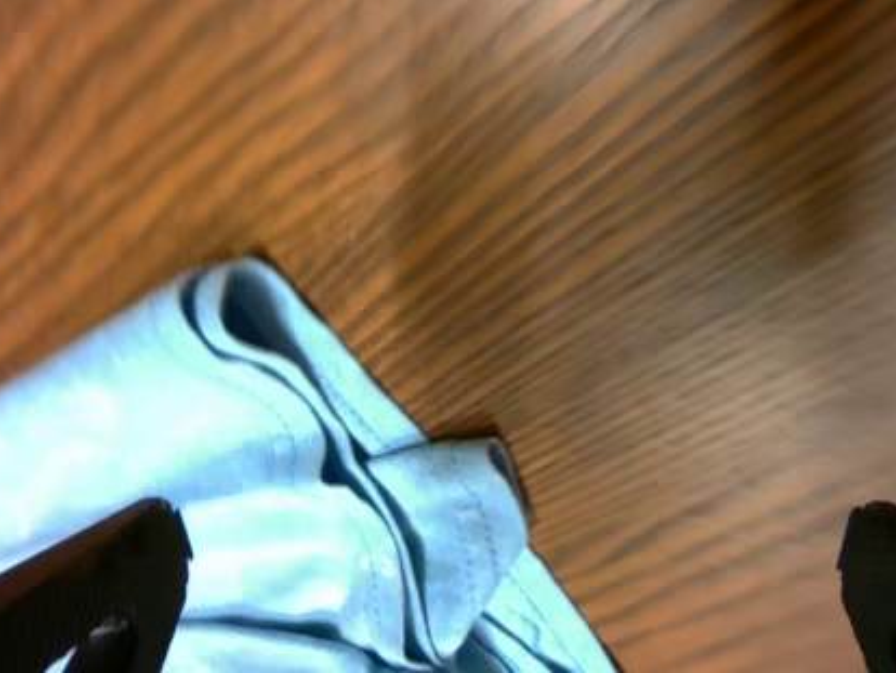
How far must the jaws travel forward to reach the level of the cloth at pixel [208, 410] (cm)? 7.0 cm
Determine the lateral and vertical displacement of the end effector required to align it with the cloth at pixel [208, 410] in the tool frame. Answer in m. Left: 0.075 m, then down: 0.029 m
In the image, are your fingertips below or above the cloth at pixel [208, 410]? Below
